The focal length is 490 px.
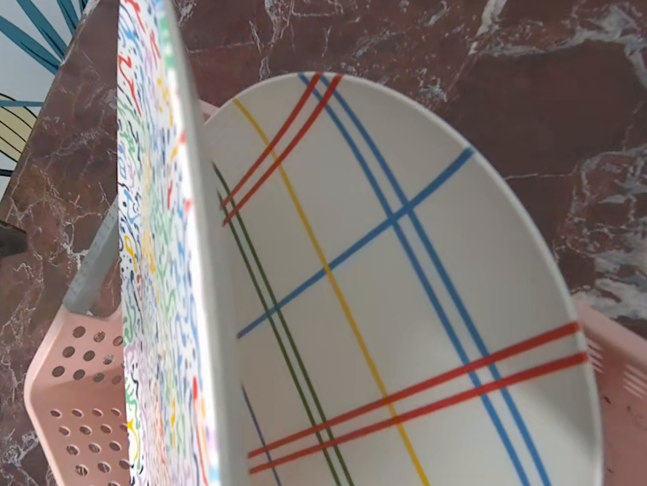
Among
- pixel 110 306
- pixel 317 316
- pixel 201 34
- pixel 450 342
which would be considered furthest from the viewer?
pixel 201 34

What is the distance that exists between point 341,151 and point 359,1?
180 millimetres

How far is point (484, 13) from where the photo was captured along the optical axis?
30.0 cm

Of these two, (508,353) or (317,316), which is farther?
(317,316)

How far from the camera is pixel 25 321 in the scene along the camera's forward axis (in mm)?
453

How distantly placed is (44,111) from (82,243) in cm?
20.6

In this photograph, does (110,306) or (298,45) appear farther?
(298,45)

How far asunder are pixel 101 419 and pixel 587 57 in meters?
0.34

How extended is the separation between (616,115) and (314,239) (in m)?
0.15

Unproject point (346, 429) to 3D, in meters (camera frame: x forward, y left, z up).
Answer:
(0.222, -0.009, -0.079)

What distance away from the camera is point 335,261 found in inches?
8.56

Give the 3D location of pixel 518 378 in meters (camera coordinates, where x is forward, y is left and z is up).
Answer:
(0.170, -0.061, -0.041)

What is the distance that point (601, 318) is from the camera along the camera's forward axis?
0.16m

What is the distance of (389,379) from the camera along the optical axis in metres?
0.20

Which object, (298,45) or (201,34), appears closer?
(298,45)

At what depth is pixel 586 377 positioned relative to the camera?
0.495 feet

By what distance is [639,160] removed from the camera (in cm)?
24.5

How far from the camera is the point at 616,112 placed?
0.25 metres

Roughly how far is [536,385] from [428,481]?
6.1 cm

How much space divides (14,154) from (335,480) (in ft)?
2.00

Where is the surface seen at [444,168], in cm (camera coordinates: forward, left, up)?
(17.7, -3.9, 2.3)

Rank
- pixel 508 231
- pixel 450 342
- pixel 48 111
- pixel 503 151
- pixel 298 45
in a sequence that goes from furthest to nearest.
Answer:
pixel 48 111 → pixel 298 45 → pixel 503 151 → pixel 450 342 → pixel 508 231

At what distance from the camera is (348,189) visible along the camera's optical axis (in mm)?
209
